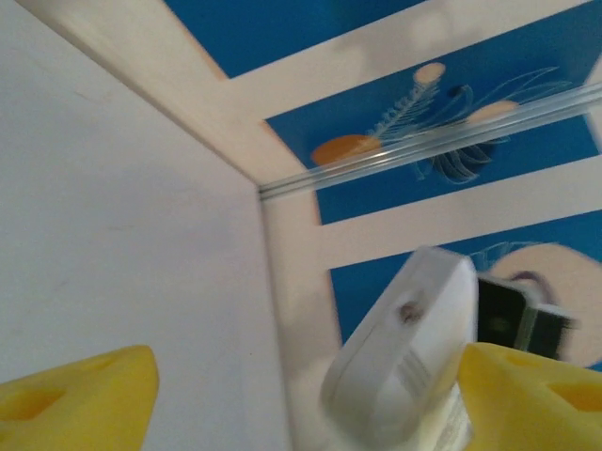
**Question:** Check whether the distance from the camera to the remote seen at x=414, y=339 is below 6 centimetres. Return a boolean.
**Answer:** False

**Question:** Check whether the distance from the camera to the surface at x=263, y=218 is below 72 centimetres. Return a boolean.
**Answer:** False

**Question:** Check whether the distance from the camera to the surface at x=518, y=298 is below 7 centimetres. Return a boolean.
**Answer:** False

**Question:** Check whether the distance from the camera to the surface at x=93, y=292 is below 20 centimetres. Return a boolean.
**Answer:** False

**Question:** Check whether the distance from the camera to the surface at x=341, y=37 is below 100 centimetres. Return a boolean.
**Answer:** True

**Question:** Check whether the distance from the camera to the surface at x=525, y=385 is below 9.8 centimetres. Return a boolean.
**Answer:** True

